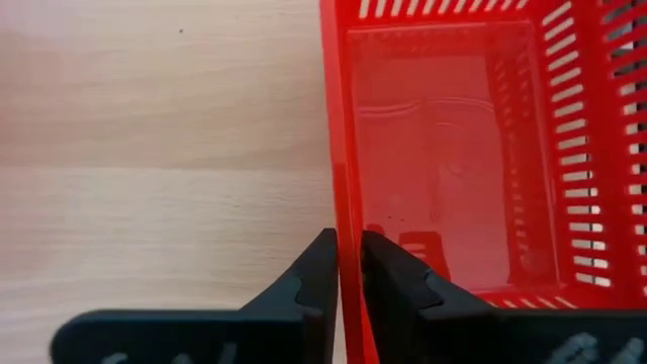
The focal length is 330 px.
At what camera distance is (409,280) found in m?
0.070

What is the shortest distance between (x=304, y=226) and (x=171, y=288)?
0.067 metres

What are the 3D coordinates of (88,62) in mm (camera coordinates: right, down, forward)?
(-114, -60, 159)

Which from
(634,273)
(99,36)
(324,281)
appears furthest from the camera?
(99,36)

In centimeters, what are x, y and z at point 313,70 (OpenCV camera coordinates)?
(-0.3, -5.6, 15.9)

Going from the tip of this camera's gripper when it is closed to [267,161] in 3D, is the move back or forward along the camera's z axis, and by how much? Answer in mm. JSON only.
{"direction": "forward", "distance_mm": 45}

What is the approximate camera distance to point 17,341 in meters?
0.148

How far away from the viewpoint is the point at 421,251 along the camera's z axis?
0.164 metres

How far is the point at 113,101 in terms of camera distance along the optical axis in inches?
6.19

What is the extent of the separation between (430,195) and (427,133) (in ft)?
0.104

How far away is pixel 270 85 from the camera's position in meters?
0.158

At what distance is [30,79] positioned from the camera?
0.522 ft

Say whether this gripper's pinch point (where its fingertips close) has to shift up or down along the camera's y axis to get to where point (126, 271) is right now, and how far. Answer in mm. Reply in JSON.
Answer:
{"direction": "down", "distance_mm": 22}

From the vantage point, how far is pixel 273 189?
0.153m

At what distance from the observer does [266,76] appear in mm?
159

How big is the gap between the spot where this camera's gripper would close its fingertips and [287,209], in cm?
5.1

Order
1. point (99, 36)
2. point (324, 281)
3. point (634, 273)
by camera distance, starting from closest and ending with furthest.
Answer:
point (324, 281), point (634, 273), point (99, 36)

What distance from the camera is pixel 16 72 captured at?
0.523 ft

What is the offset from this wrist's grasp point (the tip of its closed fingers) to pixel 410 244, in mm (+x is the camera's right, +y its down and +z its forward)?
(35, 11, 55)

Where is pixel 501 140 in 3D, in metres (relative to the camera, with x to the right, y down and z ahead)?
(0.095, -0.023, 0.170)

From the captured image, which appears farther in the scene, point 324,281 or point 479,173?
point 479,173

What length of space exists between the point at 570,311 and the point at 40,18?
230 mm

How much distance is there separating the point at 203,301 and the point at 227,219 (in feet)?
0.126

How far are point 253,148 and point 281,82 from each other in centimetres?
3.5

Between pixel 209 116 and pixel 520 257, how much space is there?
0.561 feet
